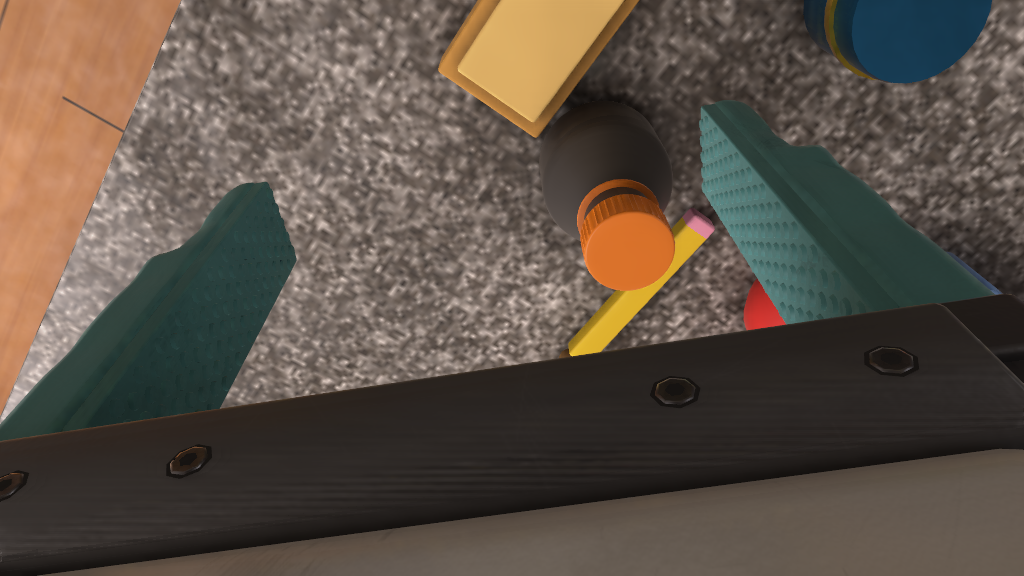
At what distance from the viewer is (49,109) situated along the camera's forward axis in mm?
1305

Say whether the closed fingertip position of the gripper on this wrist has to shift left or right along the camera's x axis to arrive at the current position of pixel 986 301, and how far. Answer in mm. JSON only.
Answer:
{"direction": "right", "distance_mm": 65}

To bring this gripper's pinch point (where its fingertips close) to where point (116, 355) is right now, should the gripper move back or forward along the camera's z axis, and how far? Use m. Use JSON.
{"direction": "back", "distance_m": 0.067}

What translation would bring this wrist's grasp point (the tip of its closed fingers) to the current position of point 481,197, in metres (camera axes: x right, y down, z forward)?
(-0.011, -0.025, 0.217)

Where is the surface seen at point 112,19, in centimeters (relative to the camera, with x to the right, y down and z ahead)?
(-69.8, -46.9, 122.5)

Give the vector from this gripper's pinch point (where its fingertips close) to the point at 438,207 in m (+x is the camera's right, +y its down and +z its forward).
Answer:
(-0.036, -0.020, 0.219)

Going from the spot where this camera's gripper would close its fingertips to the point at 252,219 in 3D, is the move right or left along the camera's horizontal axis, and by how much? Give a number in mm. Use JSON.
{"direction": "left", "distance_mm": 56}

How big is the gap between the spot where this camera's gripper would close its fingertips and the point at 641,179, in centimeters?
15.5

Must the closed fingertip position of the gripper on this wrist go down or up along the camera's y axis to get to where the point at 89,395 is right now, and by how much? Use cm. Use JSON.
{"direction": "down", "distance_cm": 4.3}

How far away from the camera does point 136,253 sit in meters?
0.416

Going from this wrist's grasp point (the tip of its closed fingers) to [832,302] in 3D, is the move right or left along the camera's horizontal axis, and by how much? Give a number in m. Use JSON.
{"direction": "right", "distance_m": 0.054}

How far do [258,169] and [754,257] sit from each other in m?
0.316

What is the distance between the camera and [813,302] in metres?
0.114

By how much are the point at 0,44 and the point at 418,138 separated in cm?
126.5

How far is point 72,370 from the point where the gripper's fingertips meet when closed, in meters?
0.103

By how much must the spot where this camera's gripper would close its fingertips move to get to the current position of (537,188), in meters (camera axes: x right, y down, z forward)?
(0.021, -0.030, 0.214)

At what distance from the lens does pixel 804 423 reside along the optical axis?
0.206ft

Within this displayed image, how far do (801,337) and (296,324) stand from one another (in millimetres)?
406

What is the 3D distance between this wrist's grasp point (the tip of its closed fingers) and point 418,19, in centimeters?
20.3

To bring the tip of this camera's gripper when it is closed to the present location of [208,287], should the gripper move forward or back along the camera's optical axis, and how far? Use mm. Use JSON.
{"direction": "back", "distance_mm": 42}
